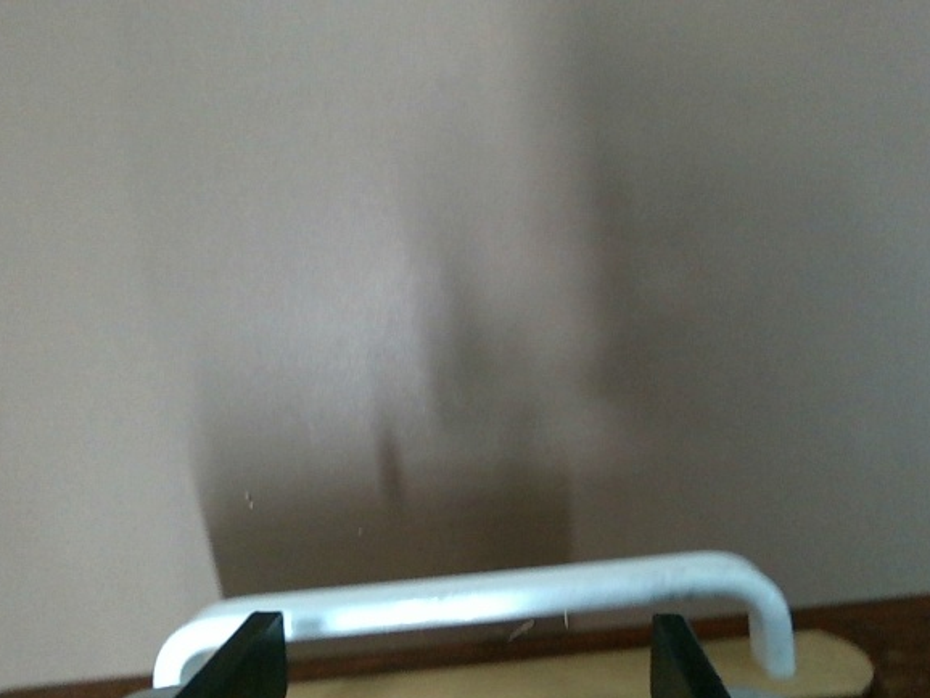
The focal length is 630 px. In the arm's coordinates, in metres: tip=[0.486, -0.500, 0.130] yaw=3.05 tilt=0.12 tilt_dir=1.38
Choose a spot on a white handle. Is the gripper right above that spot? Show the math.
White handle: at (520, 599)
Where the gripper would land: (471, 616)
Error right in the picture ≈ 0.014 m
Error up in the picture ≈ 0.004 m
Picture right, in the arm's axes = (cos(yaw), sin(yaw)) = (cos(3.05), sin(3.05)) = (-0.996, 0.091)
Picture up, in the arm's axes = (-sin(yaw), cos(yaw)) = (-0.091, -0.996)
Move = error right × picture right + error up × picture up = 0.014 × (-0.996, 0.091) + 0.004 × (-0.091, -0.996) = (-0.014, -0.003) m
Target = tip + move = (0.486, -0.500) + (-0.014, -0.003) = (0.472, -0.503) m
Distance to move = √((-0.014)² + (-0.003)²) = 0.014 m
Lined up (within 0.02 m)? 0.014 < 0.02, so yes
